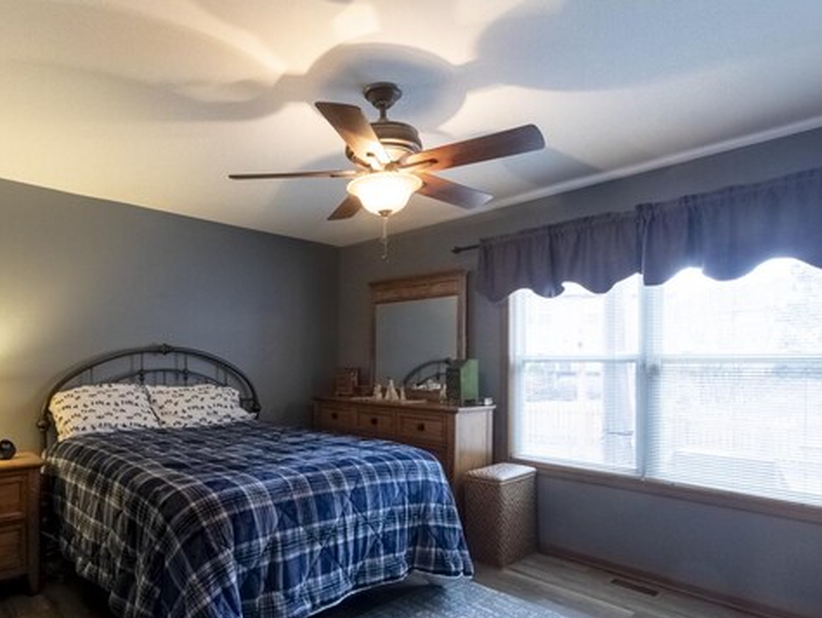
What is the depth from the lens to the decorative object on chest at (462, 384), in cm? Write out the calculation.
Opposite edges: (462, 360), (462, 404)
Actual size across the view ~ 32.5 cm
Size in pixels = 404 - 360 = 44 px
Focal length ~ 530 px
Distance = focal length * actual size / size in pixels = 530 * 32.5 / 44 = 391.5 cm
